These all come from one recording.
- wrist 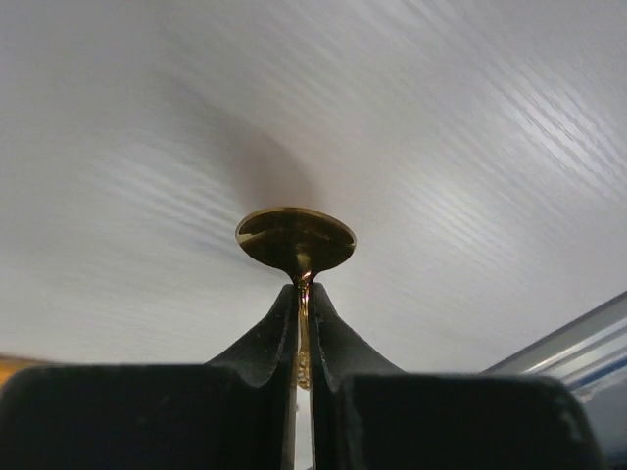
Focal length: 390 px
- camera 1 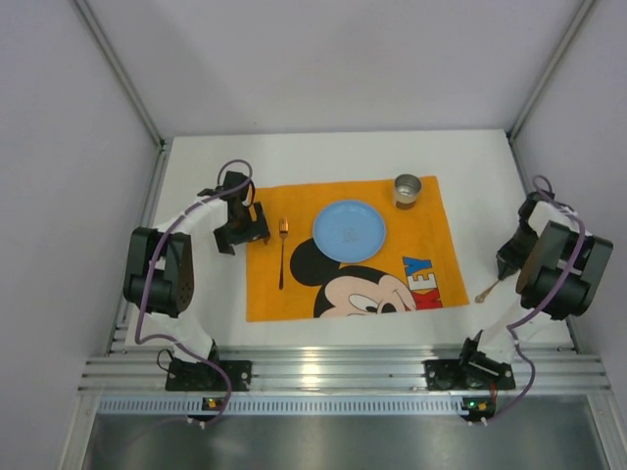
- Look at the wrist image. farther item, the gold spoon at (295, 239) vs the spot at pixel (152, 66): The gold spoon at (295, 239).
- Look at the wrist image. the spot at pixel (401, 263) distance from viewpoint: 15.5 centimeters.
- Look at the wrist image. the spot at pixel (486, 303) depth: 18.8 centimeters.
